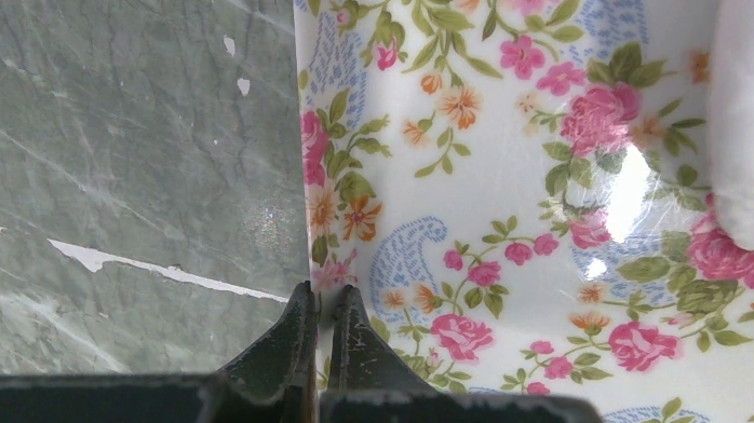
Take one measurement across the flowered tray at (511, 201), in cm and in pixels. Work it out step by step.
Real size ~ 11.1 cm
Edge pixels: (310, 238), (728, 238)
Apparent size = 728 - 310 = 418 px
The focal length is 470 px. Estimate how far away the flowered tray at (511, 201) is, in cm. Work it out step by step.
Depth = focal length * real size / apparent size = 470 * 11.1 / 418 = 12.5 cm
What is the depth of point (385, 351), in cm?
9.2
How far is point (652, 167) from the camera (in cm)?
11.6
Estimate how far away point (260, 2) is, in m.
0.12
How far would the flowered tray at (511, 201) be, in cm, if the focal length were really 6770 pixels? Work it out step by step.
Depth = focal length * real size / apparent size = 6770 * 11.1 / 418 = 179.8 cm
